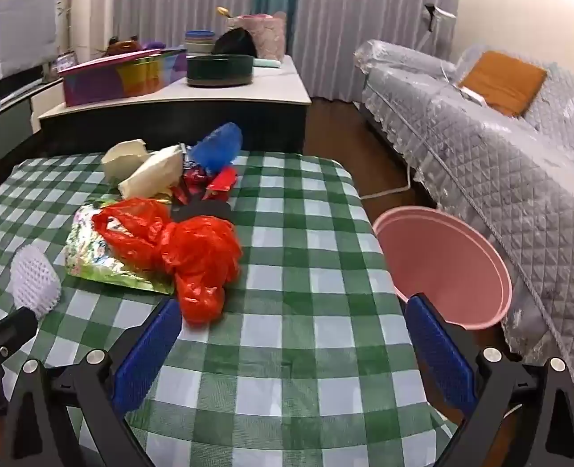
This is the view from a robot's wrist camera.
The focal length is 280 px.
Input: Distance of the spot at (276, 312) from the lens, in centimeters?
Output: Depth: 23.6 centimeters.
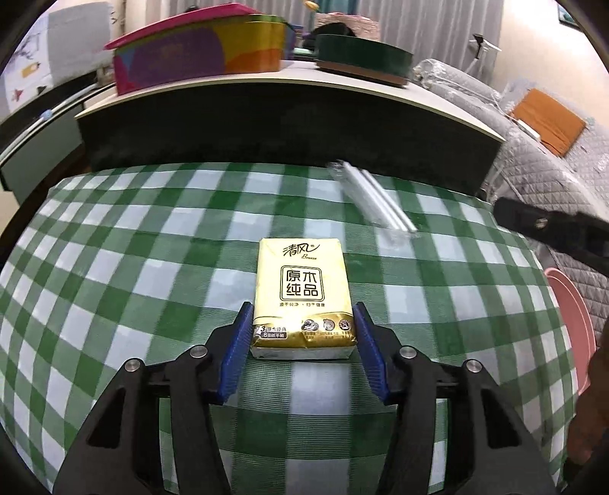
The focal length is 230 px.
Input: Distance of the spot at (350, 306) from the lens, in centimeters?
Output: Depth: 11.8 centimeters.
